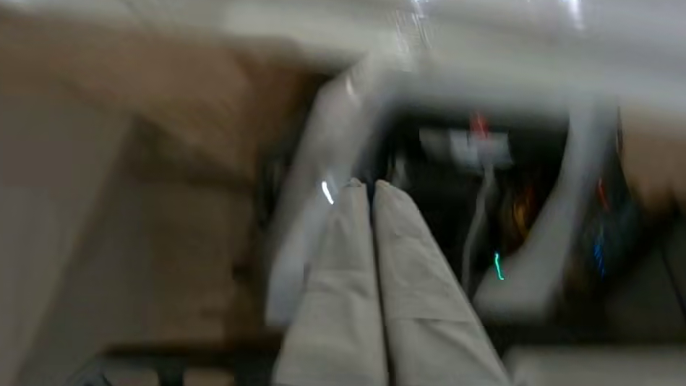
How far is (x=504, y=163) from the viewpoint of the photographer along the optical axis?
73.0 centimetres

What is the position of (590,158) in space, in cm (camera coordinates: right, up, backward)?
(36.9, 5.0, -71.9)

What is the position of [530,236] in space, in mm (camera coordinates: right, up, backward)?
(296, -70, -753)

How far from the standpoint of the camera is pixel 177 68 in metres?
0.838

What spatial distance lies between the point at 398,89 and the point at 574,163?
29.3 cm

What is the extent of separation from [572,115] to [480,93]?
0.147 metres

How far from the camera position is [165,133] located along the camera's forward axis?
873mm

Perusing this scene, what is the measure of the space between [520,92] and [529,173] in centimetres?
13.3

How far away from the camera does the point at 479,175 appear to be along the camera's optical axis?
734mm

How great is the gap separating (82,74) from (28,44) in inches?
3.61

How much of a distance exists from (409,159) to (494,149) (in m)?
0.129

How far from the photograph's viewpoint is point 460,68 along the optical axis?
65.3cm

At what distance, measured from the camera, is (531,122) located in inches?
27.83

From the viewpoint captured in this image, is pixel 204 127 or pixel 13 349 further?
pixel 204 127

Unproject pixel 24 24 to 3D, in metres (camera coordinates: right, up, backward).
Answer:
(-0.527, 0.277, -0.773)

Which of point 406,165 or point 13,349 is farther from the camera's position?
point 406,165

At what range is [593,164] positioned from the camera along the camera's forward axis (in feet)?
2.367

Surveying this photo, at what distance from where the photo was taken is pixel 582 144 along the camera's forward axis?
713mm

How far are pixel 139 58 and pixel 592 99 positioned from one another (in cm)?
72.5

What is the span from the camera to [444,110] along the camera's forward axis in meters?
0.700

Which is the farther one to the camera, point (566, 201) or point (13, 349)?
point (566, 201)
